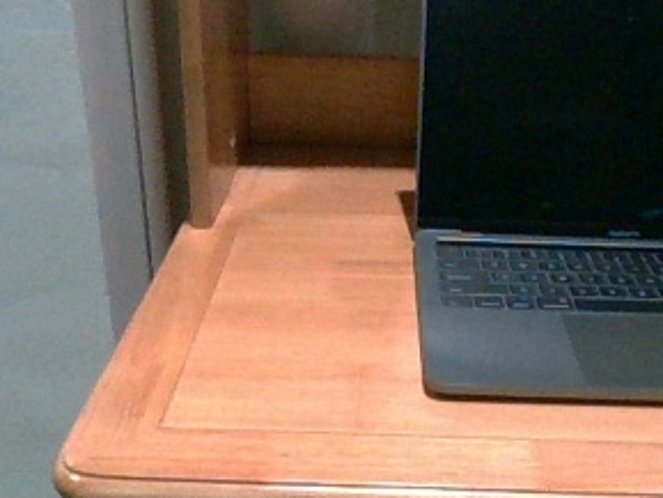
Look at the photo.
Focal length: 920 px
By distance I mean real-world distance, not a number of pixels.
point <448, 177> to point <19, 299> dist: 33.5 cm.
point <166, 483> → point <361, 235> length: 27.6 cm.
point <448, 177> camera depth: 61.8 cm.
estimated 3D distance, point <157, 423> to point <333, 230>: 24.2 cm.
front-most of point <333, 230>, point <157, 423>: Point <157, 423>.
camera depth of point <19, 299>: 70.2 cm.
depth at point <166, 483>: 38.2 cm.
